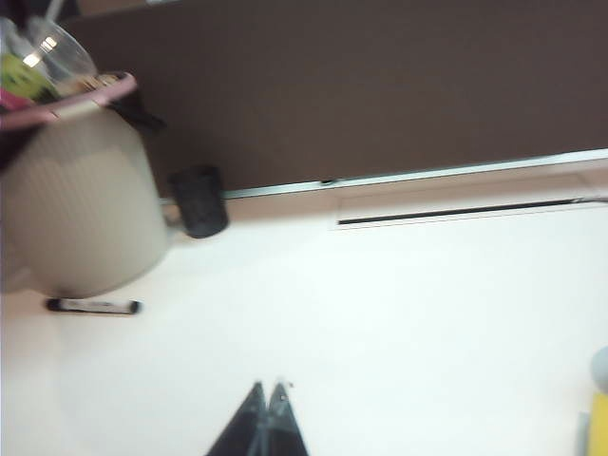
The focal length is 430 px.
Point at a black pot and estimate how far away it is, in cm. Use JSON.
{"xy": [199, 199], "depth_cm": 67.2}
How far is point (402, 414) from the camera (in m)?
0.36
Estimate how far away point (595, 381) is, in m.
0.36
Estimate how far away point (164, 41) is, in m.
0.67
